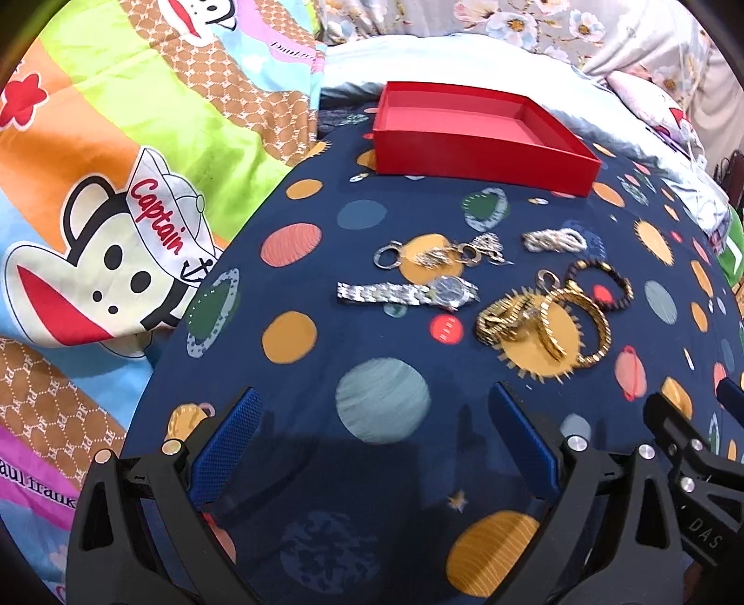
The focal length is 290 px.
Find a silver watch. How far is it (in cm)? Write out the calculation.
Position in the image: (448, 292)
Edge pixels: (337, 293), (477, 293)
Size in the image = 477 - 337 = 140 px
Physical size ≈ 8.9 cm
Distance from the camera = focal length · physical size / size in the image = 290 · 8.9 / 140 = 18.4 cm
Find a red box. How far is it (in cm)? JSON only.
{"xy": [432, 148], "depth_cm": 22.8}
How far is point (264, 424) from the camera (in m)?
0.138
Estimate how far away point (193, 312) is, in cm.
18.2
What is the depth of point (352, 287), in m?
0.179
